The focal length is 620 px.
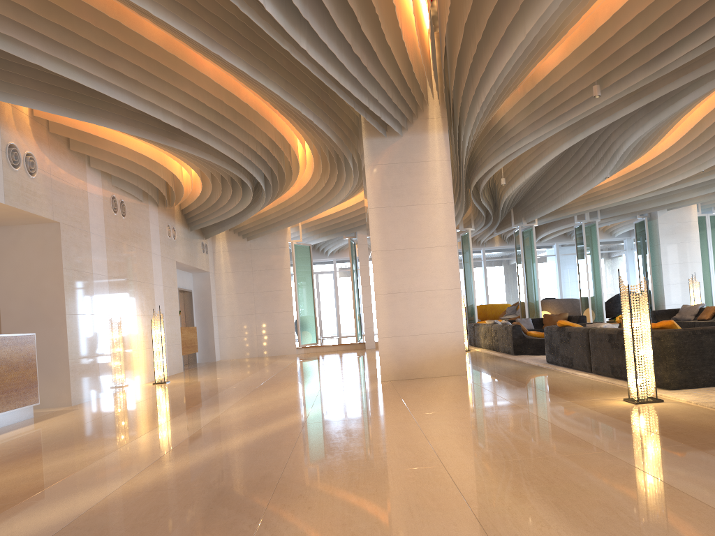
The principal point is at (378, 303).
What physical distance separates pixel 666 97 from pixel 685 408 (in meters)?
5.50

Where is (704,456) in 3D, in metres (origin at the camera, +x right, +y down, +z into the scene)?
(1.84, 0.86, 3.50)

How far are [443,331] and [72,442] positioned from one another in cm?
505

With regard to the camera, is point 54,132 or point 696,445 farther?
point 54,132

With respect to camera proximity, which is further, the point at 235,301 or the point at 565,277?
the point at 565,277

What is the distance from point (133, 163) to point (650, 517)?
408 inches

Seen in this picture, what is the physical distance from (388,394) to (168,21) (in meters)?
4.47

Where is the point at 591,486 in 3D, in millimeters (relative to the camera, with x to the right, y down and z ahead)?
(1063, 914, 3102)

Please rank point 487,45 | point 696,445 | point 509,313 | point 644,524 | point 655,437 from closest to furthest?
point 644,524 → point 696,445 → point 655,437 → point 487,45 → point 509,313

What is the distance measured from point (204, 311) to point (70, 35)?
498 inches

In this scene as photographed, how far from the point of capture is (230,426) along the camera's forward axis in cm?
587

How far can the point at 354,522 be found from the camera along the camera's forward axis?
111 inches

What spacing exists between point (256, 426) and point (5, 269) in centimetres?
534

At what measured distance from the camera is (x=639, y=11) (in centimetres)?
634

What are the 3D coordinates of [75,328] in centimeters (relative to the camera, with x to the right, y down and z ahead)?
(-441, 36, 900)

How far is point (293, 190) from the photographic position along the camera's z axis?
1445 centimetres

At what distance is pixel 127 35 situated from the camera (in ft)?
20.3

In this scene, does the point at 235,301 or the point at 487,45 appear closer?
the point at 487,45

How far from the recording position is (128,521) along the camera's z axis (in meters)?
3.09

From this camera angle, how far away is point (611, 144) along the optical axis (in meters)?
11.4

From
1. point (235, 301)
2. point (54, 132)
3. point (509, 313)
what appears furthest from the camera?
point (509, 313)

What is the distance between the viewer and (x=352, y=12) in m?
6.40

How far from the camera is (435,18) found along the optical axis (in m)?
8.59
